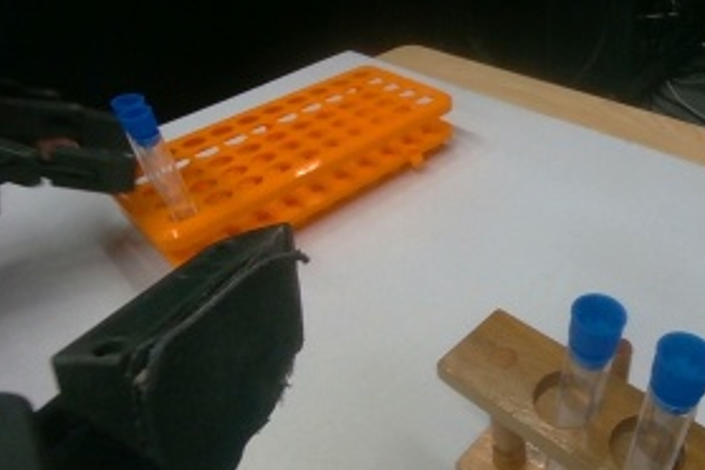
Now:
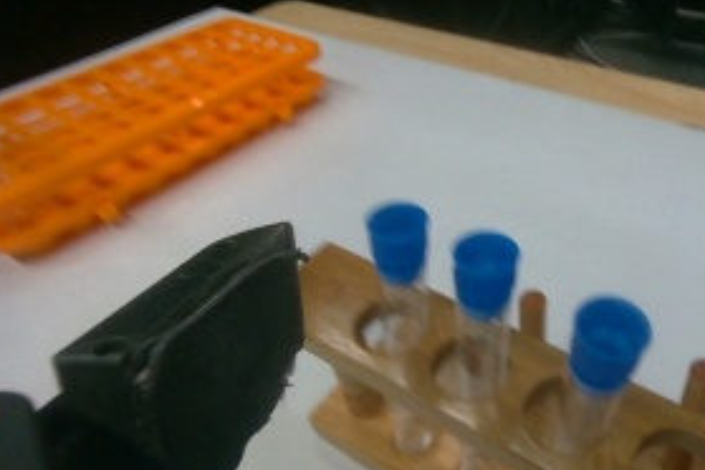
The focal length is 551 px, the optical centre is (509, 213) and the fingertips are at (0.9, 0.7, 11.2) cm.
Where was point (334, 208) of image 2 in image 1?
[465, 257]
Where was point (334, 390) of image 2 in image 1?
[483, 441]
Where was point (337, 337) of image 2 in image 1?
[499, 395]
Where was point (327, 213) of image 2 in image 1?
[458, 262]
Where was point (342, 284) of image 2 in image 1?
[516, 352]
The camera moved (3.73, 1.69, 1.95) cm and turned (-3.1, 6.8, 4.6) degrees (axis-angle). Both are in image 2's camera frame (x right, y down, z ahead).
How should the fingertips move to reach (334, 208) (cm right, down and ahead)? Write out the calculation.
Match in image 1: (465, 257)
Lens distortion: small
Corrected for the turn = (465, 257) rotated by (3.1, -6.8, -4.6) degrees = (401, 234)
Parallax in x = 401 - 334 = 67 px
Pixels from centre = 401 - 509 = -108 px
Depth = (focal length * move right - pixels from centre * move ahead) / parallax = (551 * 3.73 - (-108) * 1.95) / 67 = (2055.23 - (-210.6)) / 67 = 2265.83 / 67 = 33.8 cm
Right of the camera = (x - centre x) * depth / focal length = (334 - 509) * 33.8 / 551 = -10.7 cm
Down from the camera = (y - centre y) * depth / focal length = (208 - 213) * 33.8 / 551 = -0.3 cm
Offset = (right, down, depth) - fingertips = (-10.7, -0.3, 33.8) - (0.9, 0.7, 11.2) = (-11.6, -1.0, 22.6) cm
Would the fingertips close on that exact spot? no
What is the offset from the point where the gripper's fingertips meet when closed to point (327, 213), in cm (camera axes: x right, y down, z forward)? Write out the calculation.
Match in image 1: (458, 262)
Lens distortion: small
Corrected for the turn = (458, 262) rotated by (3.1, -6.8, -4.6) degrees = (394, 239)
Parallax in x = 394 - 327 = 67 px
Pixels from centre = 394 - 509 = -115 px
Depth = (focal length * move right - pixels from centre * move ahead) / parallax = (551 * 3.73 - (-115) * 1.95) / 67 = (2055.23 - (-224.25)) / 67 = 2279.48 / 67 = 34.0 cm
Right of the camera = (x - centre x) * depth / focal length = (327 - 509) * 34.0 / 551 = -11.2 cm
Down from the camera = (y - centre y) * depth / focal length = (213 - 213) * 34.0 / 551 = 0.0 cm
Offset = (right, down, depth) - fingertips = (-11.2, 0.0, 34.0) - (0.9, 0.7, 11.2) = (-12.1, -0.7, 22.8) cm
Would the fingertips close on that exact spot? no
